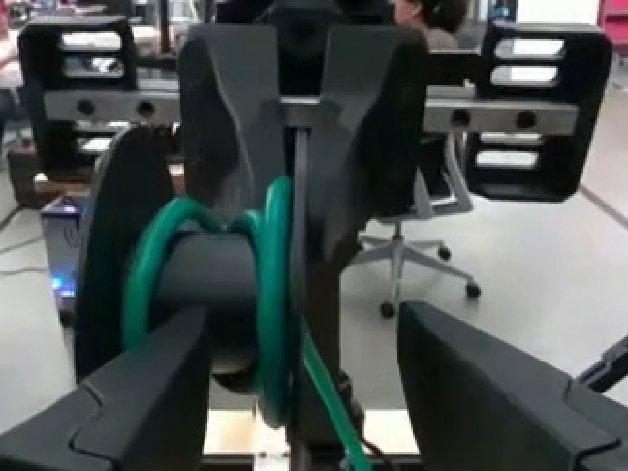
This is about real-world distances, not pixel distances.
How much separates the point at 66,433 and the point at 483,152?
0.597ft

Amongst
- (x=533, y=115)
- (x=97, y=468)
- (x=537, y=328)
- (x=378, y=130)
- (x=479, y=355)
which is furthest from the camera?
(x=537, y=328)

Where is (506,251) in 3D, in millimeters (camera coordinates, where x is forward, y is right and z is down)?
(3431, 1002, 79)

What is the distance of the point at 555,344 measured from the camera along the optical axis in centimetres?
262.4

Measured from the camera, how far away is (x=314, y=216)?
5.61 inches

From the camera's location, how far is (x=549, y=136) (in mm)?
207

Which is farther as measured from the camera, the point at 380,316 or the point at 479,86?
the point at 380,316

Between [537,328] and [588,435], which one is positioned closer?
[588,435]

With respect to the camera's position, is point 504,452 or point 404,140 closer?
point 504,452

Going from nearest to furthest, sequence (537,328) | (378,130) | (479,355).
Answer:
1. (479,355)
2. (378,130)
3. (537,328)

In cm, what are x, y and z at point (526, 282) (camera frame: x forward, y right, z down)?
(311.0, 99.7, 21.9)

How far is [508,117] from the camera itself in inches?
7.92

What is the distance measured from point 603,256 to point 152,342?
3597mm

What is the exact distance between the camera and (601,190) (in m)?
4.26

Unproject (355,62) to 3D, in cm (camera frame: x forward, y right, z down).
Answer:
(17.3, 1.1, -4.7)

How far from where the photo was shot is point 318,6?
0.656ft

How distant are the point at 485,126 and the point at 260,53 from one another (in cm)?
7.7

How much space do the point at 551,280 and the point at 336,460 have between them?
8.613 ft

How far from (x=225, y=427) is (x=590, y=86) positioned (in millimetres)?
772

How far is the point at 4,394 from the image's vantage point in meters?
2.26

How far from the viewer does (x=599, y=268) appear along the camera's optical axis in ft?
10.65

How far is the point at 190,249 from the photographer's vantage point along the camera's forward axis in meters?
0.12

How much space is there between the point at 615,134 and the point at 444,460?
5871 millimetres
